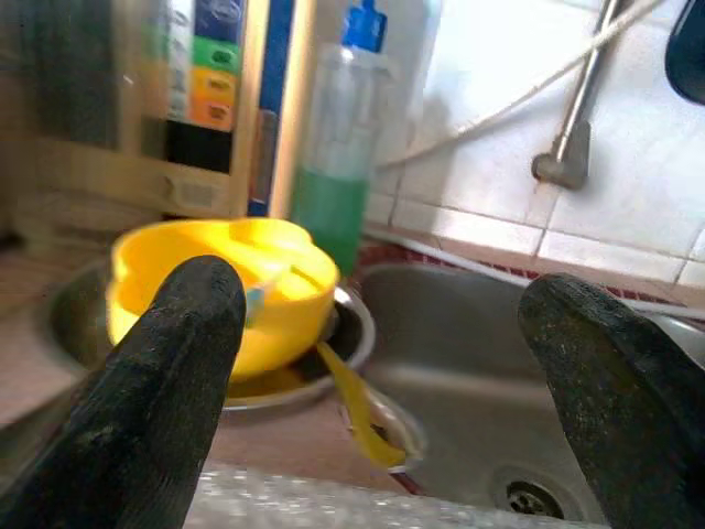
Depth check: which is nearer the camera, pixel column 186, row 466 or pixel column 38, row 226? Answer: Pixel column 186, row 466
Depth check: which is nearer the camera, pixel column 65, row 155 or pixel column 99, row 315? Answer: Pixel column 99, row 315
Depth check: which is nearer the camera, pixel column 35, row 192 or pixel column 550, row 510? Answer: Pixel column 35, row 192
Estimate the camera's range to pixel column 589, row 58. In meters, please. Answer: 0.460 m
